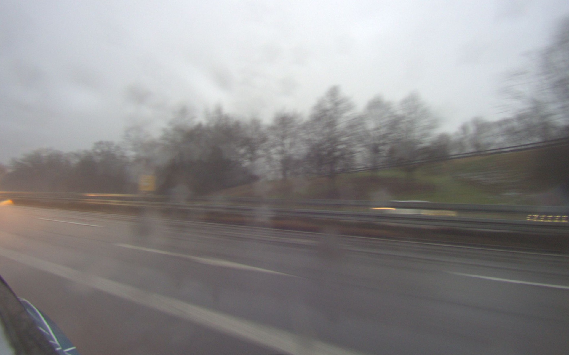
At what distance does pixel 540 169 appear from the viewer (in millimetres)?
28200

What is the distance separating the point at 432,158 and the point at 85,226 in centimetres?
3489

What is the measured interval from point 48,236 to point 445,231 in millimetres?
12762

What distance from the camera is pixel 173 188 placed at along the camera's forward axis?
5466cm

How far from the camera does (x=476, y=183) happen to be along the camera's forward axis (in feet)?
117

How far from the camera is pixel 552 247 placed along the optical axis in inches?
307

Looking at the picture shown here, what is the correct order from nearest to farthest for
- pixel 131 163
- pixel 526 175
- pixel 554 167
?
pixel 554 167 < pixel 526 175 < pixel 131 163

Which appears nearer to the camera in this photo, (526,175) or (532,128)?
(532,128)

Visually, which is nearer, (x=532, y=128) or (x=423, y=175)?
(x=532, y=128)

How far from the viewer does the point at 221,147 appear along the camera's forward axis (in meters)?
45.7

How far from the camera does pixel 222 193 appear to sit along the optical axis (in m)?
59.1

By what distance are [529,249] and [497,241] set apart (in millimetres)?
815

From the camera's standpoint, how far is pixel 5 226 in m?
11.6

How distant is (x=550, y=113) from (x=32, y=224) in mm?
39895

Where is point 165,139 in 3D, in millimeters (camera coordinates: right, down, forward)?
(-19332, -6032, 49720)

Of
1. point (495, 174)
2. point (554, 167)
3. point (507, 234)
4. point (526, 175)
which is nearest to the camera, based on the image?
point (507, 234)

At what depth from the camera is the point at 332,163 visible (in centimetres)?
3772

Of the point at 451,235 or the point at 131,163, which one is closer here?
the point at 451,235

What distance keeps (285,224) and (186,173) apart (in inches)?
1640

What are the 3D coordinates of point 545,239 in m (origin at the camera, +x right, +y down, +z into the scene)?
(7.43, 1.70, 8.26)

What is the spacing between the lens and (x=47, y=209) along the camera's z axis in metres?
22.7

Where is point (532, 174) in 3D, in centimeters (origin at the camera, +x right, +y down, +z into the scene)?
(2589, -21, 3030)

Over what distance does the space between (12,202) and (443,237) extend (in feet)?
117
